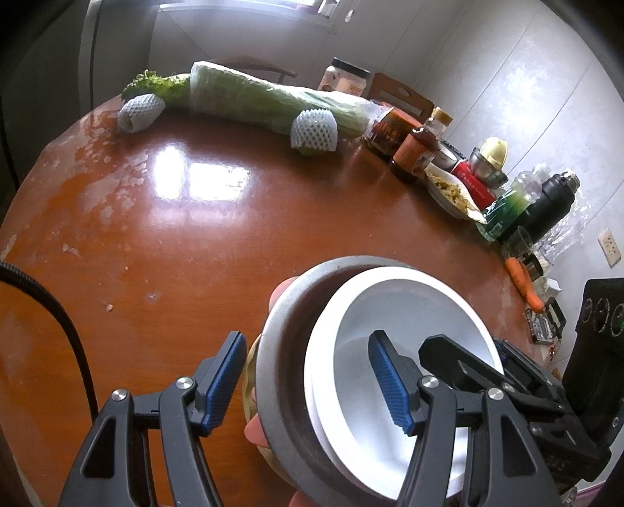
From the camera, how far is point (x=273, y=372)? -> Roughly 82 millimeters.
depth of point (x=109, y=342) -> Roughly 112 millimeters.
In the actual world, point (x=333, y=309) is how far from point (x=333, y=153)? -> Roughly 323 millimeters.
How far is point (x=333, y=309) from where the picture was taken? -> Roughly 85 millimeters.
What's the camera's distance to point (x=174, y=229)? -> Roughly 174 millimeters.
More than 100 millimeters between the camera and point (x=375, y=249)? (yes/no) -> Yes.
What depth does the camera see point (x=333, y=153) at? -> Roughly 339 millimeters.
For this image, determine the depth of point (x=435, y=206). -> Roughly 386 millimeters.
